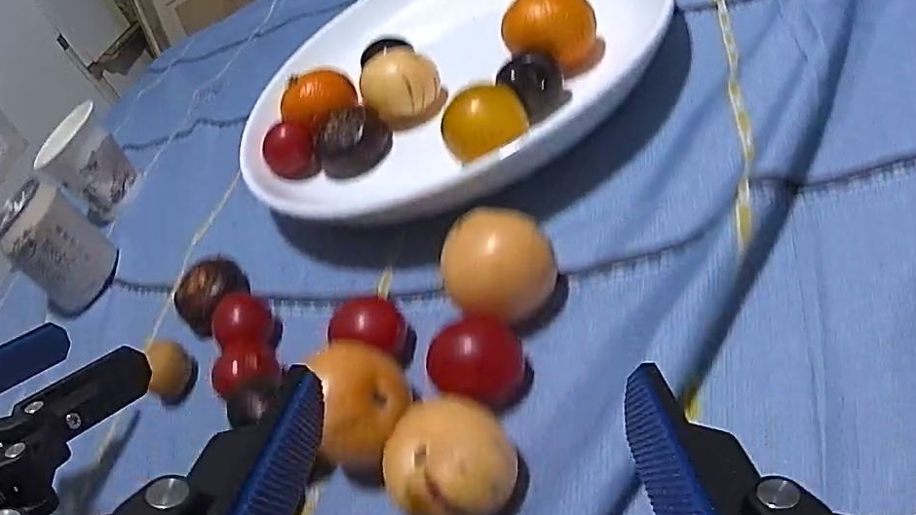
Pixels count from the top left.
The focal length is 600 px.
Prompt: If you pan a magnifier downward starting at the photo's top edge, which of the yellowish fruit located at [366, 396] or the dark fruit located at [356, 137] does it pass over first?
A) the yellowish fruit
B) the dark fruit
Response: B)

Prompt: In a camera frame with z pointing forward, is the z-offset from the yellowish fruit located at [366, 396] to the dark fruit located at [356, 137] positive or negative?
A) positive
B) negative
Response: A)

Prompt: If the dark fruit located at [356, 137] rolls and bumps the tan round fruit located at [497, 256], does the tan round fruit located at [497, 256] get pushed left or right as the camera sees it?
A) right
B) left
Response: A)

Prompt: Would denying that the dark fruit located at [356, 137] is to the right of the tan round fruit located at [497, 256] be a mistake?
A) yes
B) no
Response: B)

